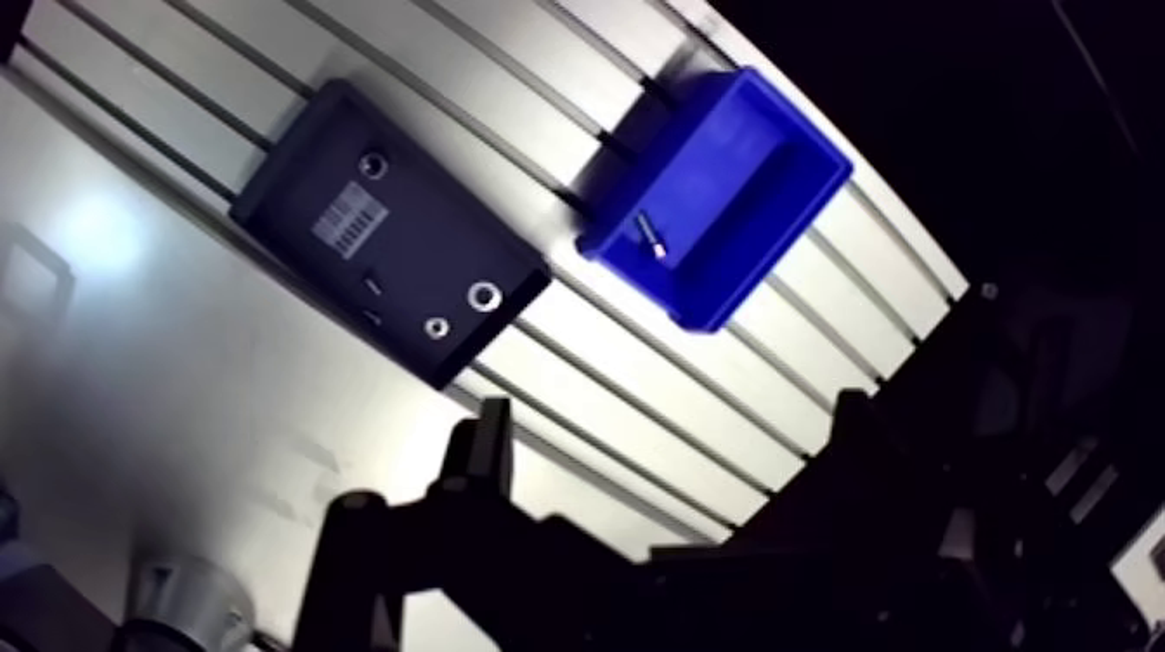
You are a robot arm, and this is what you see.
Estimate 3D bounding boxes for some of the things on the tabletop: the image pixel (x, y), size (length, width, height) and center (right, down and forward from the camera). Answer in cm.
1. blue plastic bin: [737, 172], [16.6, 11.2, 7.4], [8.8, -9.0, 44.5] cm
2. black plastic tray: [413, 262], [21.0, 13.5, 2.4], [-14.0, -5.8, 45.7] cm

